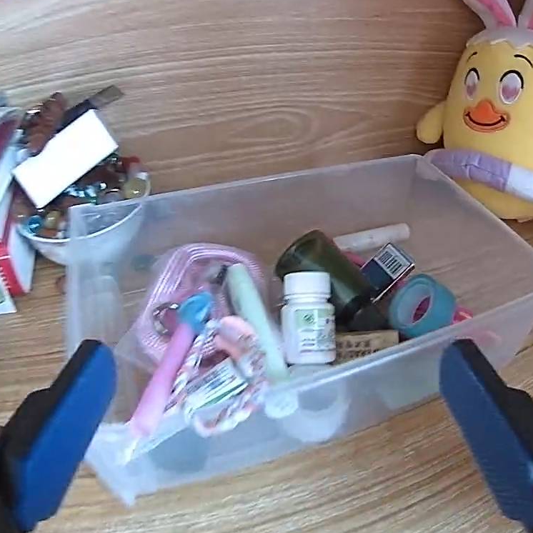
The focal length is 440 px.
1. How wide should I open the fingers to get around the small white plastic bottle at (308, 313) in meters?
0.029 m
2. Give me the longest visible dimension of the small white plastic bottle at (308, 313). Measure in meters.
0.050 m
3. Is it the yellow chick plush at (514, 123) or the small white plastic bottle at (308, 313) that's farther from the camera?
the yellow chick plush
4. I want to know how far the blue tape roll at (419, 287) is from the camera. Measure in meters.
0.251 m
